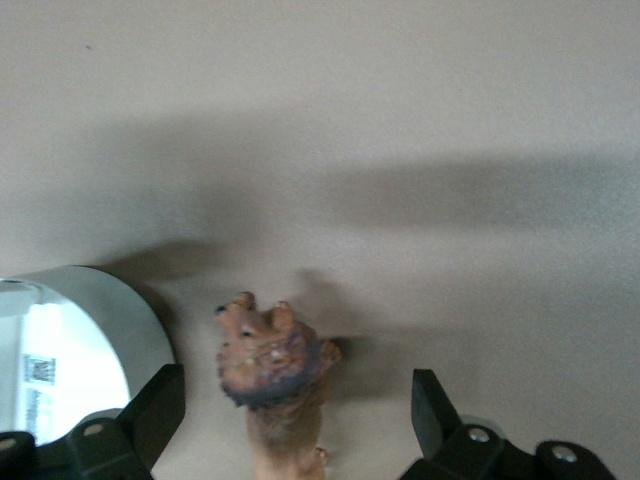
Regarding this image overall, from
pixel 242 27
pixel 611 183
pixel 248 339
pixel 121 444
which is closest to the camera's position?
pixel 121 444

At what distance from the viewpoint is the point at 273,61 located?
7.05 inches

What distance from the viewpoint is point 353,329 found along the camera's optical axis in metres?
0.18

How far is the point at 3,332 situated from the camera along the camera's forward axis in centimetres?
18.3

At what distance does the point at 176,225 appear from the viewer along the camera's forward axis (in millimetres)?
194

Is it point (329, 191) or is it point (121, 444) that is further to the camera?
point (329, 191)

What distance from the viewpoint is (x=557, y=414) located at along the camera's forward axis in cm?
17.0

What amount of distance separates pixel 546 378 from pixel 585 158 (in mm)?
96

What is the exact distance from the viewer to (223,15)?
0.18 meters

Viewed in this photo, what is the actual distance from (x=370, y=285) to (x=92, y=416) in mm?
138

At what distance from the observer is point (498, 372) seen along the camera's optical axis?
17.3 centimetres

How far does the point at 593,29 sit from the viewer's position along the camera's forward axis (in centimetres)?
15.5

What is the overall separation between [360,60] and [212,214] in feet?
0.33

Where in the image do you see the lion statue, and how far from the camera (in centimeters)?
(271, 362), 11.8 centimeters

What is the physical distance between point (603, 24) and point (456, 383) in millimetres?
162

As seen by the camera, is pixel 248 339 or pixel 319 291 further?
pixel 319 291

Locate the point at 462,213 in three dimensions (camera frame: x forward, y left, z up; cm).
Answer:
(17.0, -6.1, 1.4)

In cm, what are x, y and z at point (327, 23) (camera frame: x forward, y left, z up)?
(17.3, -0.2, 10.0)
